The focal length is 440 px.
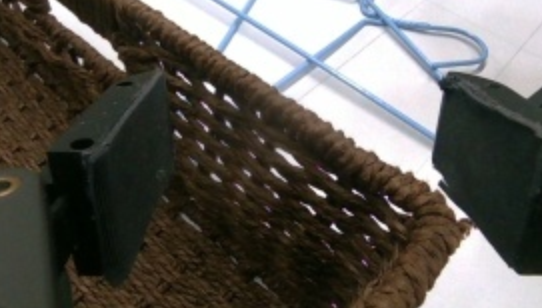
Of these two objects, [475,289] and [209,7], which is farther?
[209,7]

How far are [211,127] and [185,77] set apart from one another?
0.073 feet

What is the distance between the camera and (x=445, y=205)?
0.372ft

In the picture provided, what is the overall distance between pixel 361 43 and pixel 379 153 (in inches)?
4.33

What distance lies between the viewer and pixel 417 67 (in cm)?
33.1

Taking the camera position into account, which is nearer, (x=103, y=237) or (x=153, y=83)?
(x=103, y=237)

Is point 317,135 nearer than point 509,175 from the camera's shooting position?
No

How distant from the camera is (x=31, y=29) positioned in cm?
24.6

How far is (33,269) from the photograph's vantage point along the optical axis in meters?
0.06

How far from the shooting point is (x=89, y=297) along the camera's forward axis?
20.7 cm

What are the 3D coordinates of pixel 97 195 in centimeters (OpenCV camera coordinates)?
(-3.2, 0.8, 8.1)

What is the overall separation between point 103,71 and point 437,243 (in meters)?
0.18

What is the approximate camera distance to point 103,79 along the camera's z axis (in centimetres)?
21.9

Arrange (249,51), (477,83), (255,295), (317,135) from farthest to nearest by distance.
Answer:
1. (249,51)
2. (255,295)
3. (317,135)
4. (477,83)

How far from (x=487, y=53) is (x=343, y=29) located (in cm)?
11.6

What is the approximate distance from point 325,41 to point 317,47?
0.01 meters

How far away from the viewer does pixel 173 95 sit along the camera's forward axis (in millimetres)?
183

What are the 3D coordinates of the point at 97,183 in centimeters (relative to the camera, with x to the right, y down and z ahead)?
(-3.2, 0.5, 8.0)

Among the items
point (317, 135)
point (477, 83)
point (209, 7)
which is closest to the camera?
point (477, 83)

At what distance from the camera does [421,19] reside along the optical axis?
0.37m

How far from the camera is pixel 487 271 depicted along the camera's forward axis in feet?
0.77

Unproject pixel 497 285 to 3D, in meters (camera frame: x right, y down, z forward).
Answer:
(0.120, 0.069, 0.231)

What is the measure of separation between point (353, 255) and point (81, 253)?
9.3 centimetres
